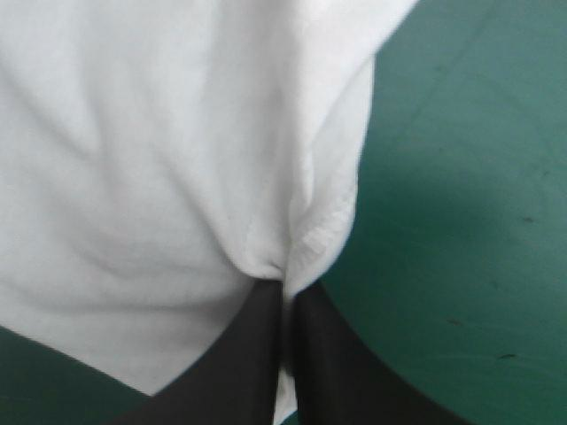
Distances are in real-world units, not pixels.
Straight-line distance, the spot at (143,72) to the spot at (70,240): 2.0 in.
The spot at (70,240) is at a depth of 4.5 in.
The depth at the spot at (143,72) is 3.7 in.
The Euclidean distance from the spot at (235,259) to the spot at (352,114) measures 1.8 in.
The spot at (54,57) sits 3.7 in from the camera.
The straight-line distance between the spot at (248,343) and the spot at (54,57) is 2.9 in.
